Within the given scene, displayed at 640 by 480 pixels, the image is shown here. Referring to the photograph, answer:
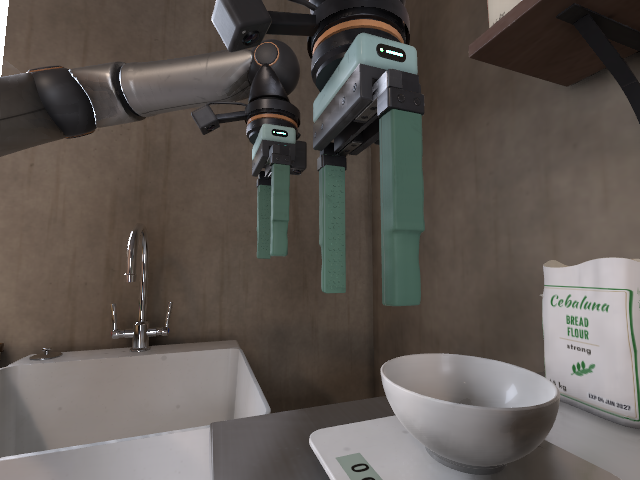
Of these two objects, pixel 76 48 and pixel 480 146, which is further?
pixel 76 48

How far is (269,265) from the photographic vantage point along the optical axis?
3.702 ft

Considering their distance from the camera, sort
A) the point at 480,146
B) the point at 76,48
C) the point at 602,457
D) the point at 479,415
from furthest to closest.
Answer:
the point at 76,48 → the point at 480,146 → the point at 602,457 → the point at 479,415

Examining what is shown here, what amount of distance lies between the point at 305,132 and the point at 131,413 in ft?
3.446

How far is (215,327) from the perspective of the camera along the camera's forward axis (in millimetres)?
1049

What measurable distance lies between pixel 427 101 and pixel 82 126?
2.968 ft

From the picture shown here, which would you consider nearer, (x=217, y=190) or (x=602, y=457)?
(x=602, y=457)

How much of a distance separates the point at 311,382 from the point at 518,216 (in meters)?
0.861

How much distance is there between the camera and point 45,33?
95.6cm

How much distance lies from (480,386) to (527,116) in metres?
0.598

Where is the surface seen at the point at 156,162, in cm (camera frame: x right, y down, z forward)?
(-53.1, -25.2, 103.1)

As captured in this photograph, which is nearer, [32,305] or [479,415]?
[479,415]

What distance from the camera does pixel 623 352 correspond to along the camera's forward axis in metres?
0.376

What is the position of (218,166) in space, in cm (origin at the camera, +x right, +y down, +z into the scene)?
(-35.1, -25.4, 109.7)

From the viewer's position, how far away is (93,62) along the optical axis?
0.993 m

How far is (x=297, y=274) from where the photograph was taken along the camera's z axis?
1.161 meters

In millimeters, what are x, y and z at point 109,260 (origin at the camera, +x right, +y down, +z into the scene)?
(-639, 62, 962)

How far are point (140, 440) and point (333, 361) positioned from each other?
0.815 m

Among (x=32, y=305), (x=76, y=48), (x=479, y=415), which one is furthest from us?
(x=76, y=48)

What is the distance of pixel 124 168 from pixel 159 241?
0.826 feet

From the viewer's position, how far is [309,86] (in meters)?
1.243

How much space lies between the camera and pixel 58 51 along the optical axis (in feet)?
3.162

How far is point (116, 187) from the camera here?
3.234 feet
